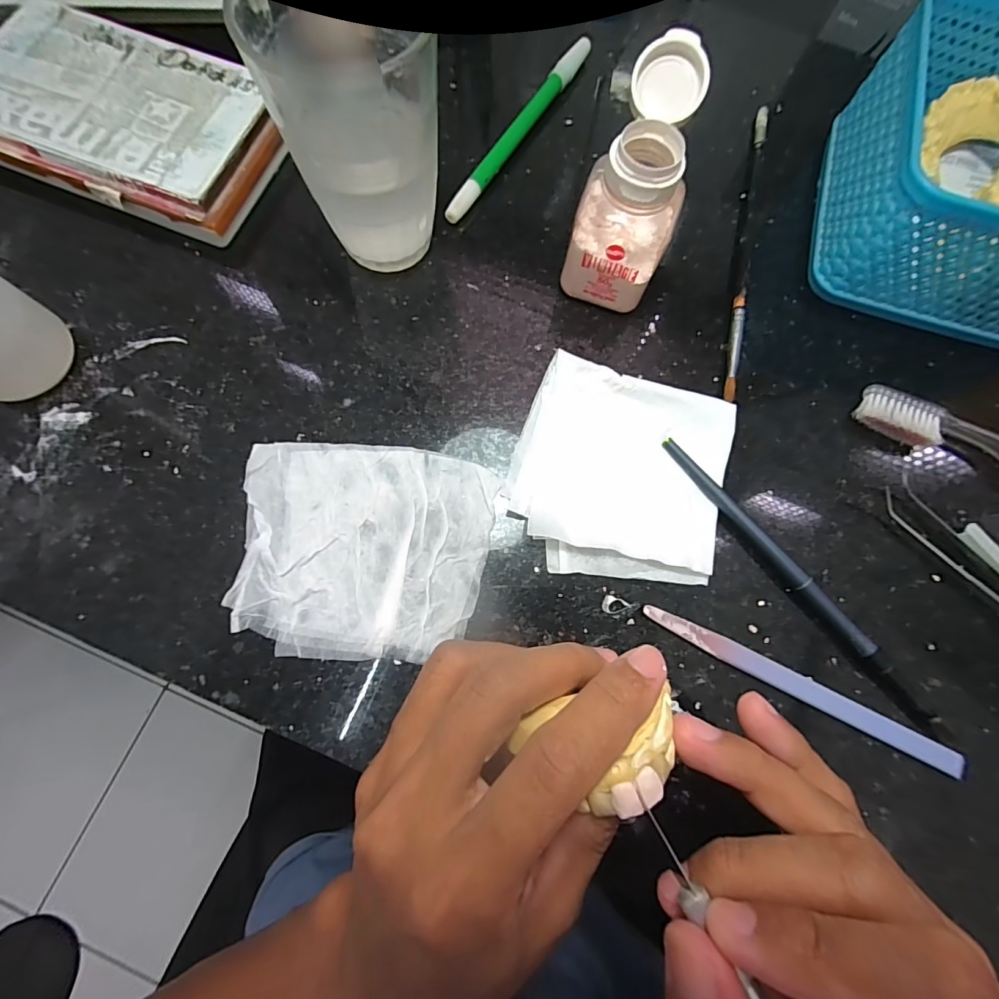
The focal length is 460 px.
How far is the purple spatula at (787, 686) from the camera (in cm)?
18.9
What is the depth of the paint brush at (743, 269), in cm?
24.1
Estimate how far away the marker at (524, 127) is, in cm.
25.0
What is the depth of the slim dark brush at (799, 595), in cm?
19.8
